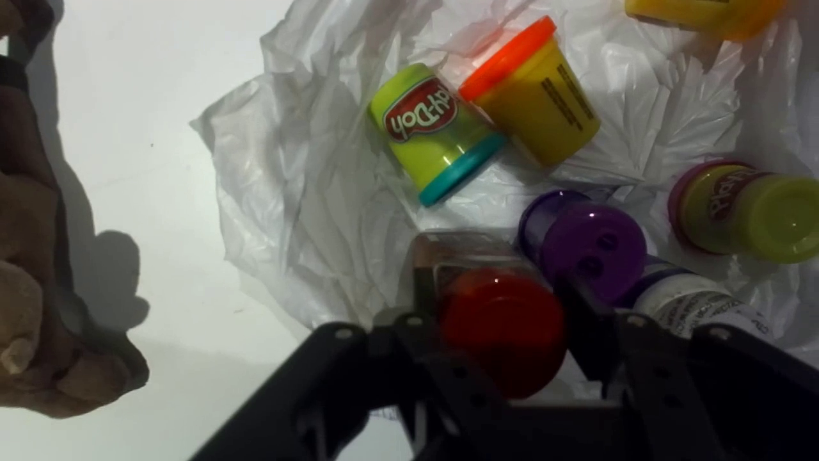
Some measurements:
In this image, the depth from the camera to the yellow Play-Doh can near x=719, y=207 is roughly 0.219 m.
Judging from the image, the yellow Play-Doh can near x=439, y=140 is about 0.057 m long.
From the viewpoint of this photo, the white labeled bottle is 0.187 m away.
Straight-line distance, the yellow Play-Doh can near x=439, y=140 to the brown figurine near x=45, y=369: 0.218 m.
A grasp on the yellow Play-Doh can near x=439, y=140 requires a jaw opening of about 0.039 m.
